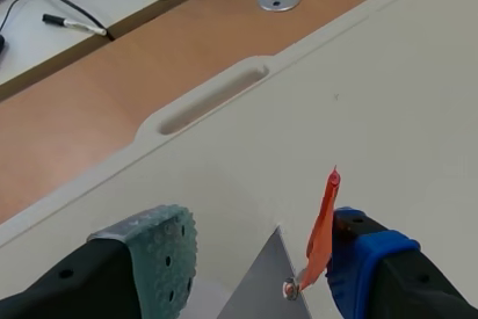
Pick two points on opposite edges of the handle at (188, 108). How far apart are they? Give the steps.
True size ~ 12.8 cm
Edge pixels: (136, 140), (271, 59)
Apparent size = sqrt((271 - 136)**2 + (140 - 59)**2) = 157 px
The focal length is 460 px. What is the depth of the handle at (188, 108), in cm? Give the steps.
Distance from the camera = focal length * true size / apparent size = 460 * 12.8 / 157 = 37.5 cm
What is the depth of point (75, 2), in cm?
81.0
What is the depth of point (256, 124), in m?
0.341
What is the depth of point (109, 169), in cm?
32.8
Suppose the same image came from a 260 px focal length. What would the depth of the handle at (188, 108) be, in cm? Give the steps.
Distance from the camera = focal length * true size / apparent size = 260 * 12.8 / 157 = 21.2 cm
